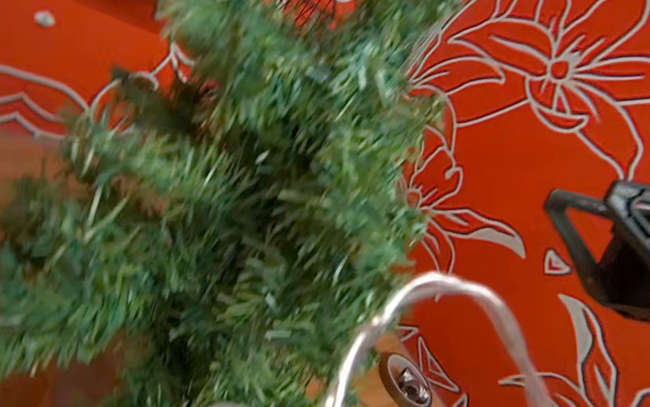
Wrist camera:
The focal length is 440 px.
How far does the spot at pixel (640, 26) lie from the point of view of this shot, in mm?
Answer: 682
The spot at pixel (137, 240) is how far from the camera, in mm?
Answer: 198
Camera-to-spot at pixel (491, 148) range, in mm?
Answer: 790
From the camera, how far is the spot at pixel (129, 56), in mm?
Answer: 579
